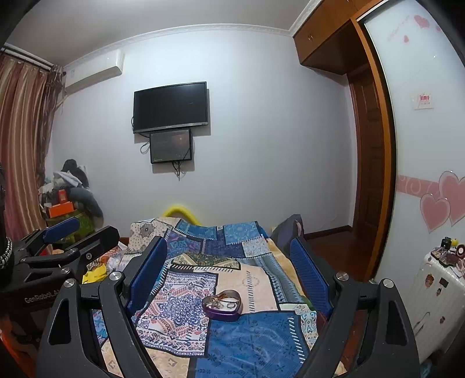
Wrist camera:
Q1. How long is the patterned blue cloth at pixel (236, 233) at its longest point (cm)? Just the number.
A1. 18.6

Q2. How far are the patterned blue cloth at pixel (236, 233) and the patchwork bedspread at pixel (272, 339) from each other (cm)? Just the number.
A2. 73.2

